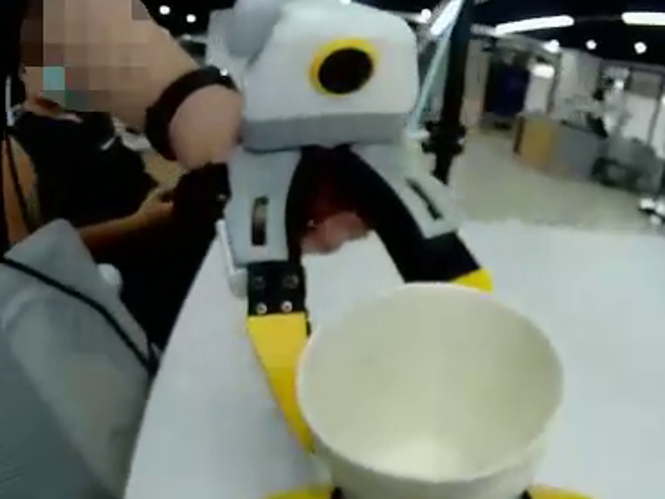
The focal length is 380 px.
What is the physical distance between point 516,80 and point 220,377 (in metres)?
6.652

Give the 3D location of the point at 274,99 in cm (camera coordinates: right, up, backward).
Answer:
(-2.7, 6.3, -15.2)

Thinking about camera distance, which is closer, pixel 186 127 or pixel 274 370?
pixel 274 370

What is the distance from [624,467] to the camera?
0.198 meters

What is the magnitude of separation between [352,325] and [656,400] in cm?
35.6

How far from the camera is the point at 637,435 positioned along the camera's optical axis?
0.224 metres

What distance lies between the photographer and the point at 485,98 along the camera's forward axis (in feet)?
19.228

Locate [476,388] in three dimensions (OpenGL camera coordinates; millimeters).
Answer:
(47, -46, -114)

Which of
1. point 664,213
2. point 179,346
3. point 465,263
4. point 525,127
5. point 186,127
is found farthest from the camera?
point 525,127

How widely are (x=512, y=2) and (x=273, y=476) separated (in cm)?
642.4

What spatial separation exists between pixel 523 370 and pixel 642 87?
672.4 centimetres

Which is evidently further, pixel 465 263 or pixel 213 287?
pixel 213 287

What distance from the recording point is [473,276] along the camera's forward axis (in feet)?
0.496

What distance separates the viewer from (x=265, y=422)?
27.4 centimetres

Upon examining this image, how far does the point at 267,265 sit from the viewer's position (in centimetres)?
15.3

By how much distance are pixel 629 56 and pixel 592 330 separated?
6.558m

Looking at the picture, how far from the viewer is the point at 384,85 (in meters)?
0.154

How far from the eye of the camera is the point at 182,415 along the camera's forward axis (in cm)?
27.9

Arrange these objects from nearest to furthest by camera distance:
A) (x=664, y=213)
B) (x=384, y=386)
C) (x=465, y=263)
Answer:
(x=384, y=386), (x=465, y=263), (x=664, y=213)

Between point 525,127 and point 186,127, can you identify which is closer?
point 186,127

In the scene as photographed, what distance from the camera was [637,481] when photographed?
7.20 inches

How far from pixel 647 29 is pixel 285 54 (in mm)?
6187

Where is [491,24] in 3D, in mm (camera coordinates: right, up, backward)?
(2367, 4029, -5393)
